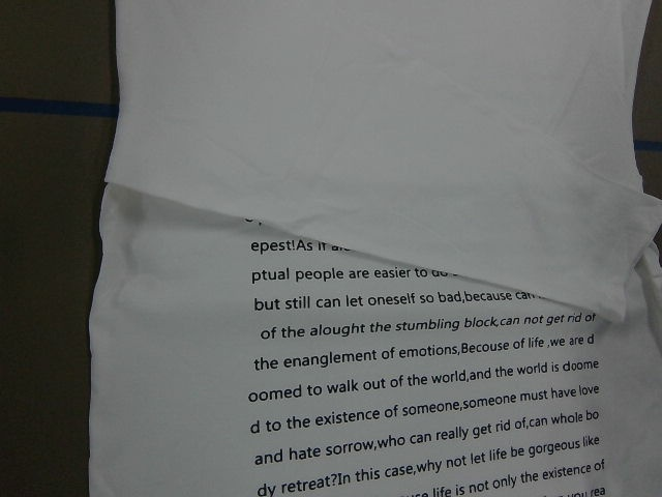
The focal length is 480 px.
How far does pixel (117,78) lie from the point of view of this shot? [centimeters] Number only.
34.7
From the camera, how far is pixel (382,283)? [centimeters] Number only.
38.6
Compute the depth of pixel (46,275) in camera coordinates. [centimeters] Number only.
32.3
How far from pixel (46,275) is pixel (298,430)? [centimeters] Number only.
20.7
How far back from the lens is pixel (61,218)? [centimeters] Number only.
32.9
